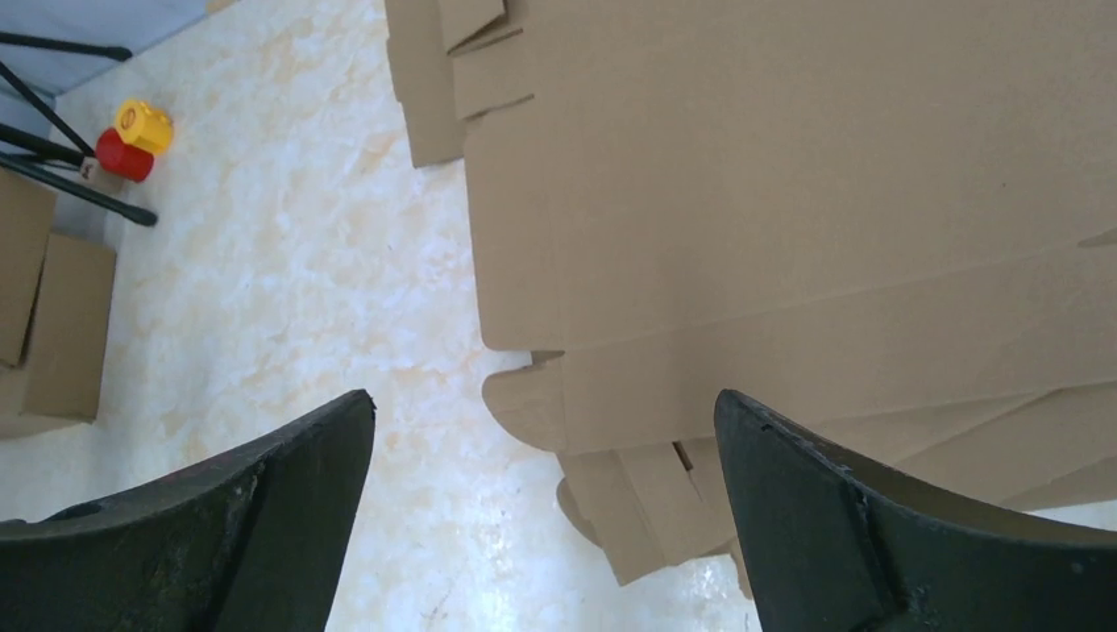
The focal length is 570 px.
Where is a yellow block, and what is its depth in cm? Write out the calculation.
Pixel: (141, 124)
Edge pixels: (116, 114), (172, 138)
Size in pixels = sqrt((172 - 116)**2 + (138 - 114)**2) = 61 px
Real size ~ 6.4 cm
Distance from the camera = focal length * real size / size in pixels = 570 * 6.4 / 61 = 59.8 cm
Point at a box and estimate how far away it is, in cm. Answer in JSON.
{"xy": [48, 389], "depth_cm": 54.6}
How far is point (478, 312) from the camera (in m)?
0.376
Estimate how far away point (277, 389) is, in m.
0.475
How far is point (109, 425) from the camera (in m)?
0.564
